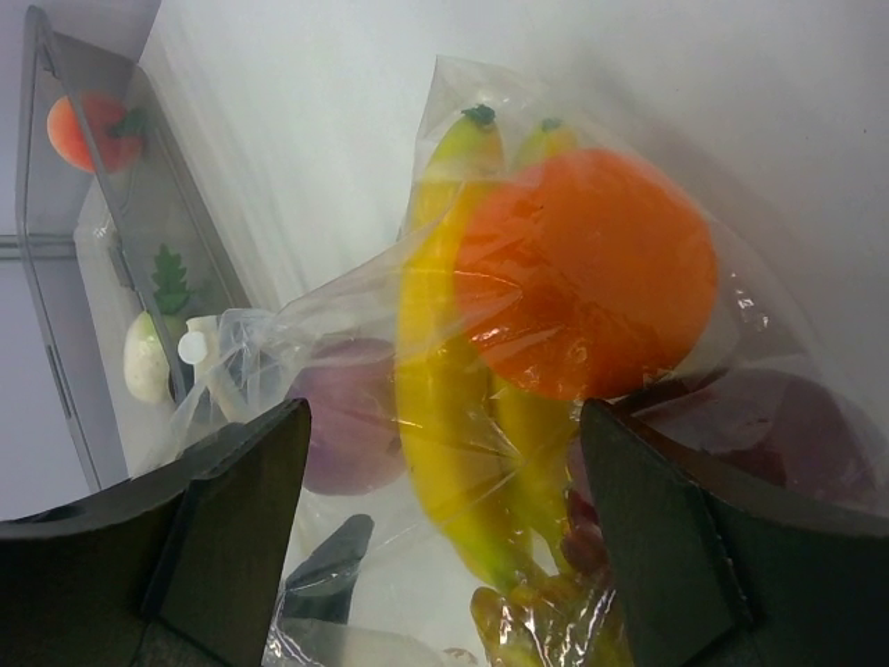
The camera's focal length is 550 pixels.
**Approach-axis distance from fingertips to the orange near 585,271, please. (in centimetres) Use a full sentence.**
The along-axis distance from the fingertips to the orange near 585,271 works out to 3.3 centimetres.

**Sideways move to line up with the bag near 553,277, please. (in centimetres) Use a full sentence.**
In the left-right direction, the bag near 553,277 is displaced from the claw by 3.2 centimetres to the right.

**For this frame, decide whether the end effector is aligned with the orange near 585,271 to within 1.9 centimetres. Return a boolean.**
false

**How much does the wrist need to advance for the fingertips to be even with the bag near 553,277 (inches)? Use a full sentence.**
The remaining forward travel before the fingers are even with the bag near 553,277 is 1.3 inches.

